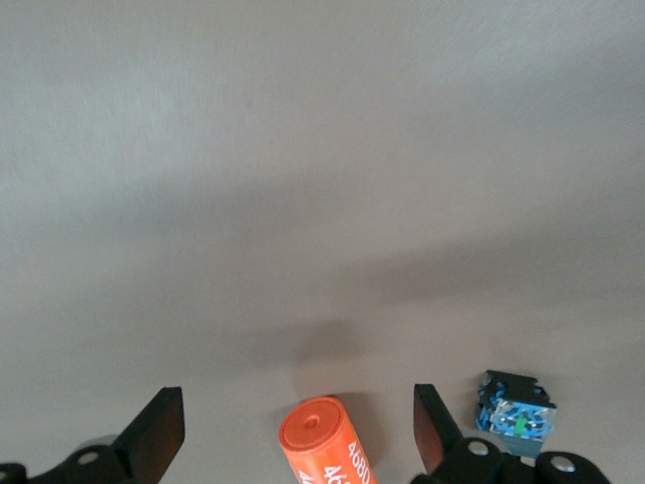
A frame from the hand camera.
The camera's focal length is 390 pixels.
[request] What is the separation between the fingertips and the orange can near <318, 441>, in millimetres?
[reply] 85 mm
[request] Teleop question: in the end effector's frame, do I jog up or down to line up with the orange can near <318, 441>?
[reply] down
